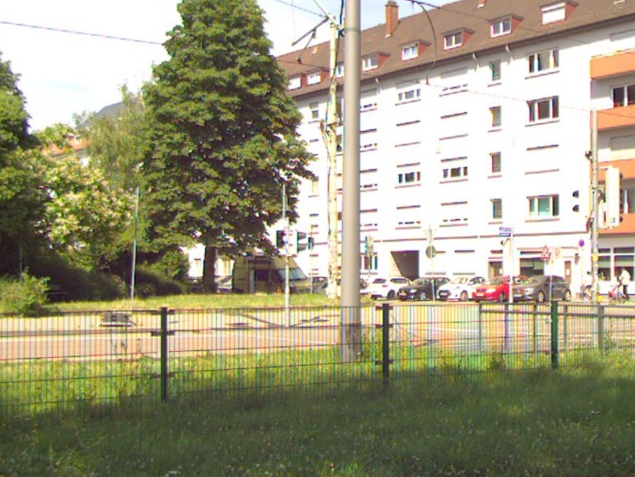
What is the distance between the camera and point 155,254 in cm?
4593

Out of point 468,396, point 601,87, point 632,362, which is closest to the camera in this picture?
point 468,396

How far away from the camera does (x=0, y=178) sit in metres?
30.5

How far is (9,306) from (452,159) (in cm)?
3537

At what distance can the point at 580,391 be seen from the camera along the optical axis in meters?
9.25

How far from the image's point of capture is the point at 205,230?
138 ft

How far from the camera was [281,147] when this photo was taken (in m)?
43.2

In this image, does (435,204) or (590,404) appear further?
(435,204)

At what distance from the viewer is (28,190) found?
108ft

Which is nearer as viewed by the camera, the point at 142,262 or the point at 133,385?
the point at 133,385

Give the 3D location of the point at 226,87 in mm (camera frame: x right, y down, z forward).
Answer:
(-4558, -7235, 42734)

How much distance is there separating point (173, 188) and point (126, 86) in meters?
15.2

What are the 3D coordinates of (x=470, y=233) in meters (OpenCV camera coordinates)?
(10.11, -0.33, 55.51)

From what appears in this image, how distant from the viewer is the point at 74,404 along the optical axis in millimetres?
8392

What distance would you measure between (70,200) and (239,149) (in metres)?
10.9

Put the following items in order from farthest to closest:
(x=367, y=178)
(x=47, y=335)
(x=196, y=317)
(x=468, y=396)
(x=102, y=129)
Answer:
(x=367, y=178), (x=102, y=129), (x=196, y=317), (x=47, y=335), (x=468, y=396)

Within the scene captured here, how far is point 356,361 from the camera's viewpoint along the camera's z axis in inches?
463

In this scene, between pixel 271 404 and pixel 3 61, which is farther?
pixel 3 61

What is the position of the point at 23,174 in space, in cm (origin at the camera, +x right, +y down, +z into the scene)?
(-1084, -224, 3168)

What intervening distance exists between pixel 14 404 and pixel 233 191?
33.6 m

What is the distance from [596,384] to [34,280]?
2304cm

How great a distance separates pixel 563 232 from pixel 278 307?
2476 cm

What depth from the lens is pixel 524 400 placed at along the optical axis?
8379 mm
